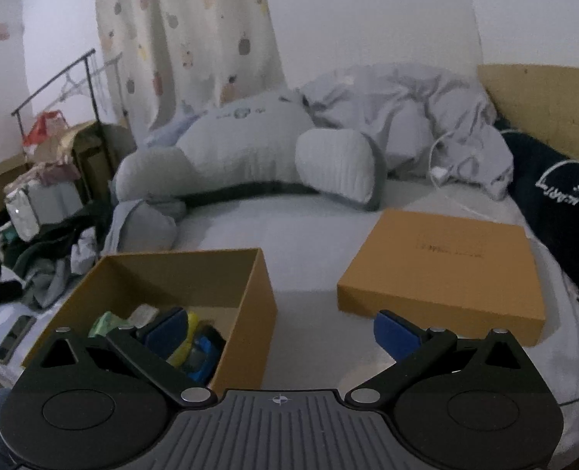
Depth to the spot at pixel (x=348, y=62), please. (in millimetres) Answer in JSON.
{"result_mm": 1188}

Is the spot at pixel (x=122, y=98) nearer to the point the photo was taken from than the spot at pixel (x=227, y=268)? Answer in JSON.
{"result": false}

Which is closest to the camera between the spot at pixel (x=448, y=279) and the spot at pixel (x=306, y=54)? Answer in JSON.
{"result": "spot at pixel (x=448, y=279)"}

